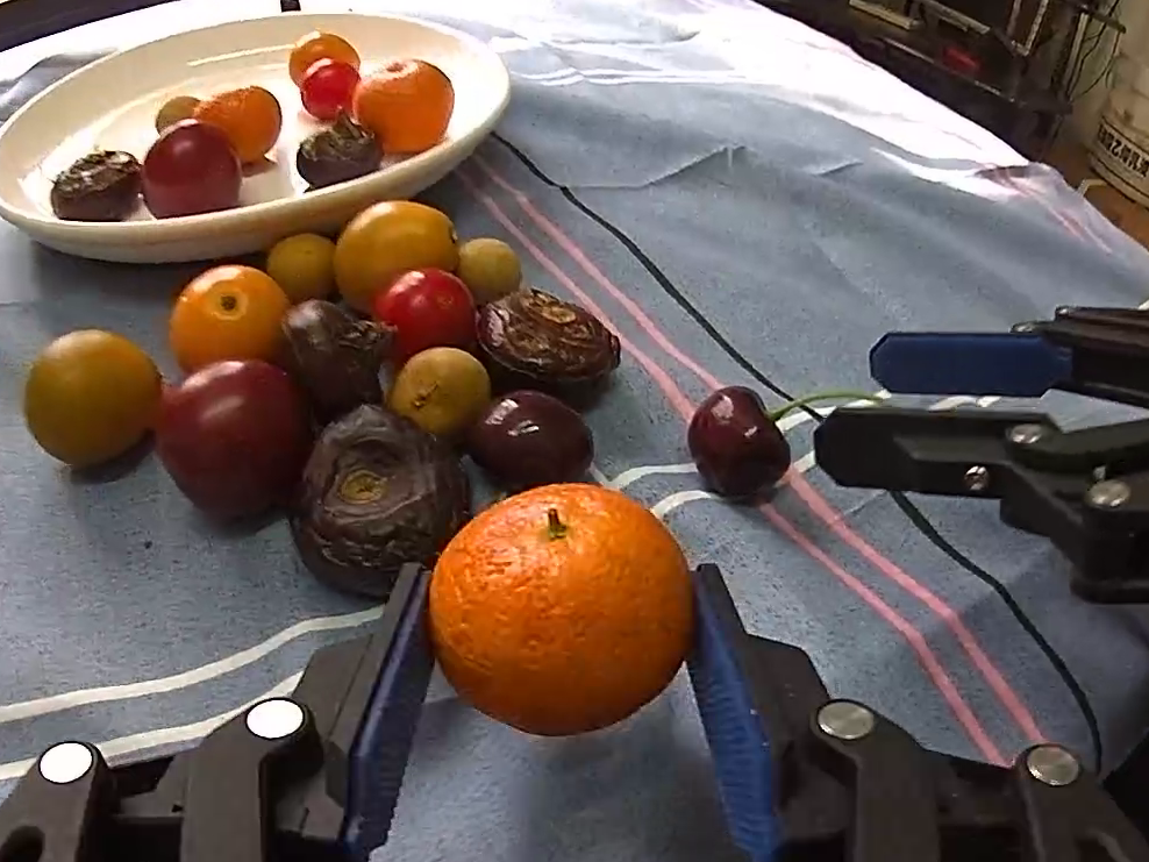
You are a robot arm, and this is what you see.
The white plate at (111, 98) is placed, relative to the orange at (563, 597), to the left in this shot.
Moving the red tomato at (427, 308) over to the white plate at (111, 98) requires a horizontal shift in the frame to the left.
Pushing the white plate at (111, 98) to the orange at (563, 597) moves it, in depth from the camera, closer
versus the white plate at (111, 98), the red tomato at (427, 308) in camera depth: closer
In image terms, the vertical direction the red tomato at (427, 308) must move to reach the white plate at (111, 98) is up.
The vertical direction in the picture that takes the orange at (563, 597) to the white plate at (111, 98) is up.
